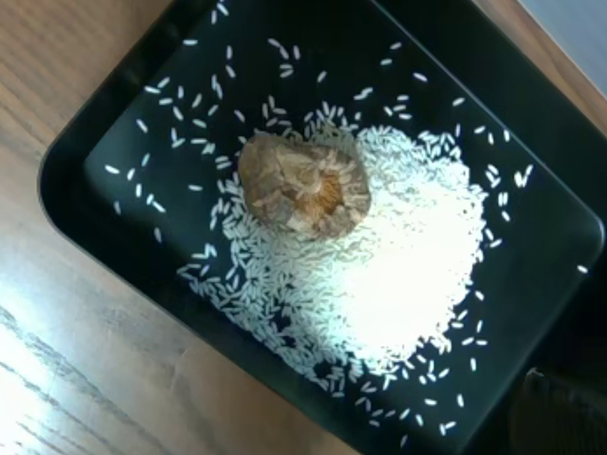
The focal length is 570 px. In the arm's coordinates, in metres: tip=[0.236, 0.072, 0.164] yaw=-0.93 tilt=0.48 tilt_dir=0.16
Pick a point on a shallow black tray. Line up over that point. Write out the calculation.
Shallow black tray: at (361, 0)
Where the gripper would land: (157, 262)
Offset right in the image ~ 0.097 m
Offset up in the image ~ 0.127 m
Image right, in the arm's axes = (cos(yaw), sin(yaw)) = (cos(-0.93), sin(-0.93)) = (0.598, -0.802)
Image up, in the arm's axes = (-sin(yaw), cos(yaw)) = (0.802, 0.598)
Move = offset right * image right + offset up * image up = 0.097 * (0.598, -0.802) + 0.127 * (0.802, 0.598) = (0.160, -0.002) m
New position = tip + move = (0.236, 0.072) + (0.160, -0.002) = (0.396, 0.070) m
Distance to move = sqrt(0.160**2 + (-0.002)**2) = 0.160 m
Already lined up (within 0.02 m)? 0.160 >= 0.02, so no
